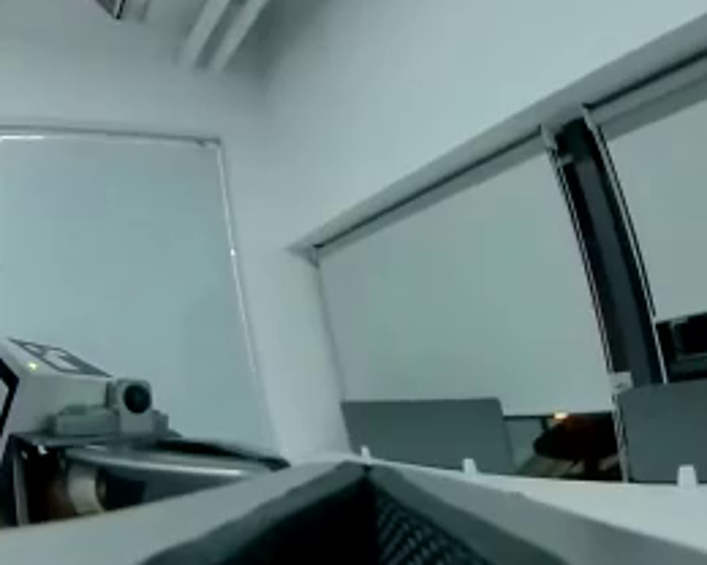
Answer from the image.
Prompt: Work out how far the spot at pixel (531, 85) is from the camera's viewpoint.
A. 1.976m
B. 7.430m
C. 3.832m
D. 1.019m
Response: D

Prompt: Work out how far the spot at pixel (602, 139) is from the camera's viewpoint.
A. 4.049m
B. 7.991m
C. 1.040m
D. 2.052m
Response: C

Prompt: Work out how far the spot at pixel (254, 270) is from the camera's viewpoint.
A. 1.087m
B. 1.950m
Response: B

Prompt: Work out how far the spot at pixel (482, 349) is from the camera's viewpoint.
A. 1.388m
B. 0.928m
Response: A

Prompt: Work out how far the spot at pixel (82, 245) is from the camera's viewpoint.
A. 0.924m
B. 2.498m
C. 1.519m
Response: C

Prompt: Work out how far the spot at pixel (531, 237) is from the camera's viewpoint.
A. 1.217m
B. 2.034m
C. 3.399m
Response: A

